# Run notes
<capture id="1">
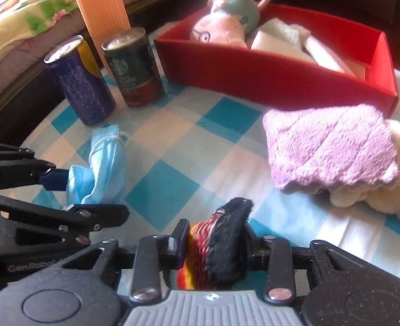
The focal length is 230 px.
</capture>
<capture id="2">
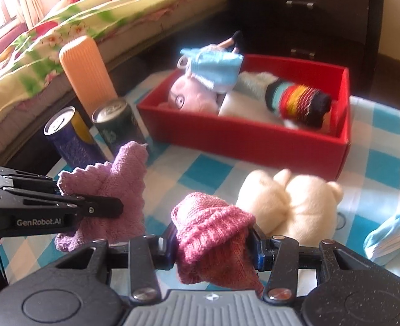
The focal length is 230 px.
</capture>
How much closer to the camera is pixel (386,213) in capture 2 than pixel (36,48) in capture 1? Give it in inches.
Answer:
4.2in
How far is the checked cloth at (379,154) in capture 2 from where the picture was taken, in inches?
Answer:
about 9.8in
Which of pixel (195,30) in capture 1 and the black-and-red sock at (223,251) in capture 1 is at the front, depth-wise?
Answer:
the black-and-red sock at (223,251) in capture 1
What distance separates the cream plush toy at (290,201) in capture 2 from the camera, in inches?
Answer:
about 7.5in
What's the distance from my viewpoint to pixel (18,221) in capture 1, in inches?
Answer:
about 3.4in
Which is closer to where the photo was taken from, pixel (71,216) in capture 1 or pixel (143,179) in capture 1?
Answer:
pixel (71,216) in capture 1
